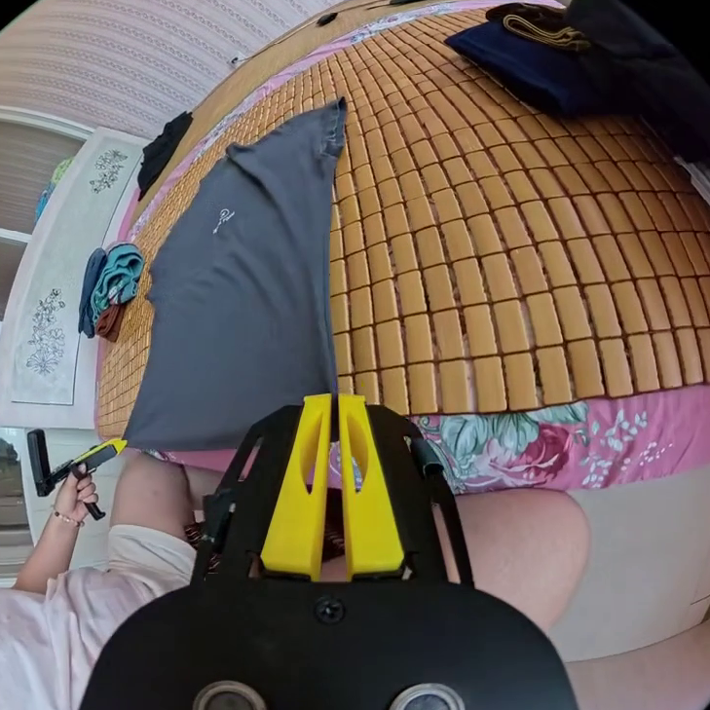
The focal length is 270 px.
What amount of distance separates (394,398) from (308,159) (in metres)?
0.32

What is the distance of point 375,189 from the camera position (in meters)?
0.26

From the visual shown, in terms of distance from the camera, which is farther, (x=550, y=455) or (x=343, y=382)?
(x=343, y=382)

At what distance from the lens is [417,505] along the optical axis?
0.07m

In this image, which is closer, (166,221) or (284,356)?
(284,356)

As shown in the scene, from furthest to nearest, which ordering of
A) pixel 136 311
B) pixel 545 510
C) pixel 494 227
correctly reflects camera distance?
pixel 136 311, pixel 494 227, pixel 545 510

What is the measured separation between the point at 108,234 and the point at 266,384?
1584 millimetres

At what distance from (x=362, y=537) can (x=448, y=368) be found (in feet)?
0.49

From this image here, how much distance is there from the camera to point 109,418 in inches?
25.56

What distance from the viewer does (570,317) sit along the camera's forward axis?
15.4 cm

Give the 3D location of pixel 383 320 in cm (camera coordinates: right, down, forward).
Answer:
(2.3, -2.8, 22.3)

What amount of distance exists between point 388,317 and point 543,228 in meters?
0.14

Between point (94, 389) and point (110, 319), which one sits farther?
point (94, 389)

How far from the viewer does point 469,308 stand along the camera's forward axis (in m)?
0.19

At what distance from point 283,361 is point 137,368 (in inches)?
20.11

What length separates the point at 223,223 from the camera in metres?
0.39

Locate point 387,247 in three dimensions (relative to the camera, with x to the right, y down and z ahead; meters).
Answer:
(0.029, -0.095, 0.235)

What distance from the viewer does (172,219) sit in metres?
0.59

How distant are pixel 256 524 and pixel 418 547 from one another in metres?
0.04

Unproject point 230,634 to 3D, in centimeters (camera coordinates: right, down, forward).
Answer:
(-2.2, 5.0, 2.9)

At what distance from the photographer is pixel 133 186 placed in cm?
111.8

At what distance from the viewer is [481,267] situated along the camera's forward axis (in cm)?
19.4

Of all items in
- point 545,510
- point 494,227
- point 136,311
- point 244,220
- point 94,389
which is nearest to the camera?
point 545,510
